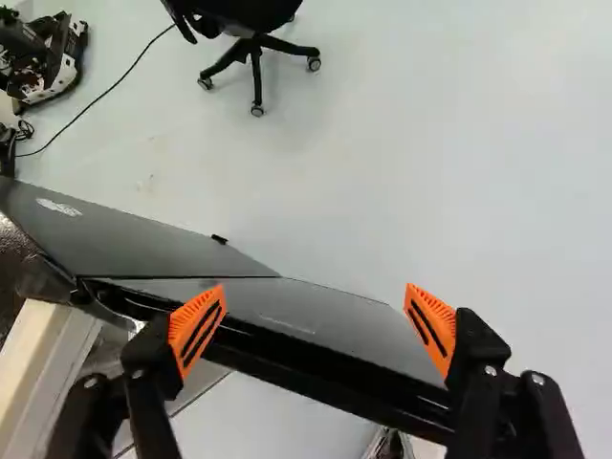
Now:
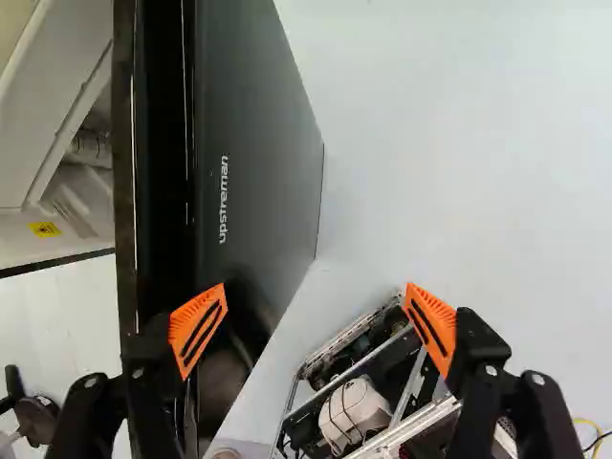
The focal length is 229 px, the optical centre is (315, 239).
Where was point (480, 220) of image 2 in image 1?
hidden
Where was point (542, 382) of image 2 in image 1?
on the gripper
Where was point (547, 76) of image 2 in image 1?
[444, 186]
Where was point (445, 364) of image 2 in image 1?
on the gripper
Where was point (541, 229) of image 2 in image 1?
[502, 306]
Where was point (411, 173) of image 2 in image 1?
[368, 286]
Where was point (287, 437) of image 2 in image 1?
out of view
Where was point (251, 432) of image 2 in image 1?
out of view
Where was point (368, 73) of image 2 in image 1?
[309, 219]
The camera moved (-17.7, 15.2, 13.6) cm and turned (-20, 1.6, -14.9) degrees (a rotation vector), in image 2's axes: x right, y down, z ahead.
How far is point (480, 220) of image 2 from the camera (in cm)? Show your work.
In image 1: hidden, so can't triangulate
Depth ≈ 83.3 cm
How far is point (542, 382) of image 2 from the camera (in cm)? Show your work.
In image 1: it moves with the camera, so can't triangulate
Depth ≈ 9.6 cm
